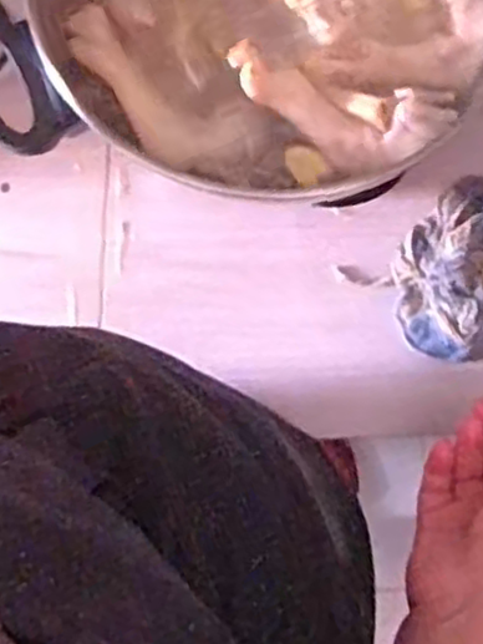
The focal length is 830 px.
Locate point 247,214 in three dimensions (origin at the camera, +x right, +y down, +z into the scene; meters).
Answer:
(0.005, -0.088, 0.675)

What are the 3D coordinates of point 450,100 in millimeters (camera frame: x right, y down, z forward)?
(134, -142, 511)

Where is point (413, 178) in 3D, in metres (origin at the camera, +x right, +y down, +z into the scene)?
(0.141, -0.116, 0.659)

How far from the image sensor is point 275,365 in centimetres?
66.7

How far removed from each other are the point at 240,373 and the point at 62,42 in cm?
28.3

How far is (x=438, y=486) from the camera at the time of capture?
19.73 inches

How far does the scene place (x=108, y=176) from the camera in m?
0.693

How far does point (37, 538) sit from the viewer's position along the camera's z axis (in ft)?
0.863

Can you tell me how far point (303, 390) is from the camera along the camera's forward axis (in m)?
0.666

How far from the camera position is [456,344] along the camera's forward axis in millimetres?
617

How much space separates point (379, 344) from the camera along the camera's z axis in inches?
25.62

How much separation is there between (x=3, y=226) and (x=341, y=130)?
1.024 feet

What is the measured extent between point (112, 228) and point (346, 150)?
23.9 centimetres

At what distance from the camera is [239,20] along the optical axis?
53.7 cm

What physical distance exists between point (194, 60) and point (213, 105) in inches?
1.31

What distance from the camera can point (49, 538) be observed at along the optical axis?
264 mm
